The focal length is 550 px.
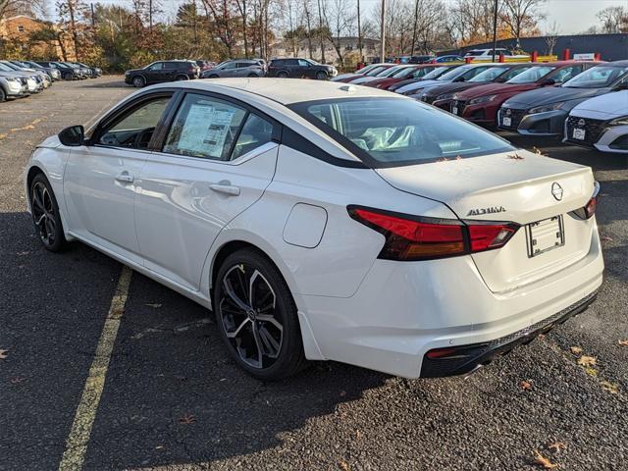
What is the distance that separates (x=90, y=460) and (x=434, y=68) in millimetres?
19436

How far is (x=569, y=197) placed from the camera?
267cm

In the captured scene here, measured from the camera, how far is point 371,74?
23344mm

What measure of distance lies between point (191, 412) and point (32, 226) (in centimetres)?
415

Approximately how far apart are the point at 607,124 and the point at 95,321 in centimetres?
742

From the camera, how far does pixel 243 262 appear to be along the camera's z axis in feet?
9.61

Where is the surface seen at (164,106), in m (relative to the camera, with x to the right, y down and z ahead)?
(-1.03, -0.89, 3.80)

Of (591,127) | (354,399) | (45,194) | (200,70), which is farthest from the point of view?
(200,70)

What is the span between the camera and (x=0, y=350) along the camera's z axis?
336 centimetres

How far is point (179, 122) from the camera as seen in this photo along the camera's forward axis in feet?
11.8

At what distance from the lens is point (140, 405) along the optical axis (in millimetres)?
2834

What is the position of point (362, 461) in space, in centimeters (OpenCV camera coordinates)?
(22, 100, 244)

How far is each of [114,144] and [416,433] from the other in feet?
9.95

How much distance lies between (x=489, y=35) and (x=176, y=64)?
1902 inches

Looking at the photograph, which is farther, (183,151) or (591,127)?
(591,127)

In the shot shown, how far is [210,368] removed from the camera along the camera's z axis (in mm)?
3197

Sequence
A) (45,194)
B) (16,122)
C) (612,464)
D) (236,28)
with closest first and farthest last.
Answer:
1. (612,464)
2. (45,194)
3. (16,122)
4. (236,28)

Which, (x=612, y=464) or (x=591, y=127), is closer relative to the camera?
(x=612, y=464)

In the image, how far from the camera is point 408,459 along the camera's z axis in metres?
2.45

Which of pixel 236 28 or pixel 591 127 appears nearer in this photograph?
pixel 591 127

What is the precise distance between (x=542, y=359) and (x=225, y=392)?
1869 mm

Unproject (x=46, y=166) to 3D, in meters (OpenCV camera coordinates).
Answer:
(-2.33, -0.60, 4.80)

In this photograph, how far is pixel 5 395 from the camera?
9.57 ft
